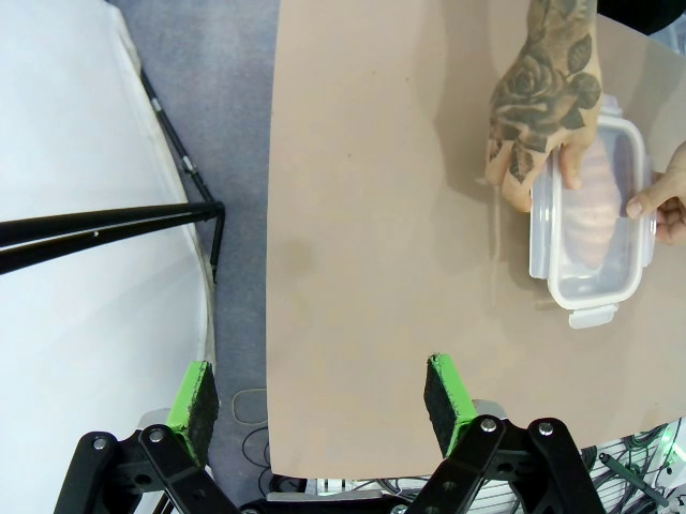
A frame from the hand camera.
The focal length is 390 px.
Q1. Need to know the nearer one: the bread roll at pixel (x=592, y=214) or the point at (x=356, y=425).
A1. bread roll at pixel (x=592, y=214)

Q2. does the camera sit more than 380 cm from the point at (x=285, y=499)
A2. Nope.

